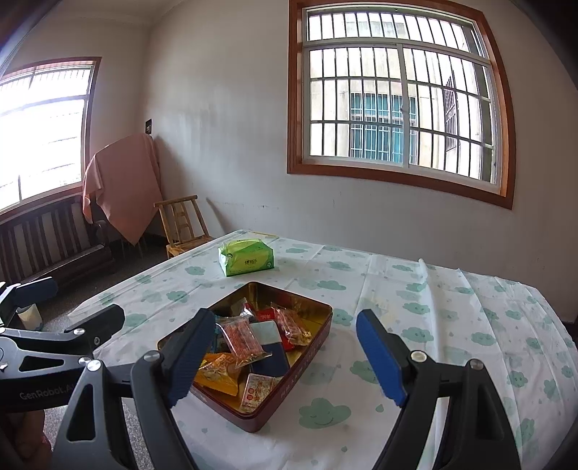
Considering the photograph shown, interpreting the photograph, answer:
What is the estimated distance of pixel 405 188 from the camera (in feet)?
3.706

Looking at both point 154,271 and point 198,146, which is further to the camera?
point 198,146

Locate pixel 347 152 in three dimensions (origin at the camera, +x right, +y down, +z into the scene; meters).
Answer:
(0.448, -0.695, 1.425)

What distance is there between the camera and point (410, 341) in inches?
12.86

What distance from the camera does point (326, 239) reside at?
145.7cm

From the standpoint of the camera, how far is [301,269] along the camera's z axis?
602mm

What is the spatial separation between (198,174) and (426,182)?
1.793 metres

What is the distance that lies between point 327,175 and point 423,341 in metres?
1.194

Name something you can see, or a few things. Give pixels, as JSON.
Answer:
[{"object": "barred window", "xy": [397, 105]}]

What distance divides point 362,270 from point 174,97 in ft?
7.858

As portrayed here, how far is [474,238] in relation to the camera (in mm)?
987

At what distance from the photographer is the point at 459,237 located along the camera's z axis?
1.037 meters

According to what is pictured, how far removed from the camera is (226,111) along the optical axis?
1497 millimetres

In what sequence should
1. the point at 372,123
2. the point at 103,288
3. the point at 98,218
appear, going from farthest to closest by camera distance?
1. the point at 98,218
2. the point at 103,288
3. the point at 372,123

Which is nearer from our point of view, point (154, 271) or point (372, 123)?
point (154, 271)

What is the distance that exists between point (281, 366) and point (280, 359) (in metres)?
0.011

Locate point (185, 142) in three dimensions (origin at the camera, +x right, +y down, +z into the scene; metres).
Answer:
(-0.936, -1.017, 1.780)

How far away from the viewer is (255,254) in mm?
569
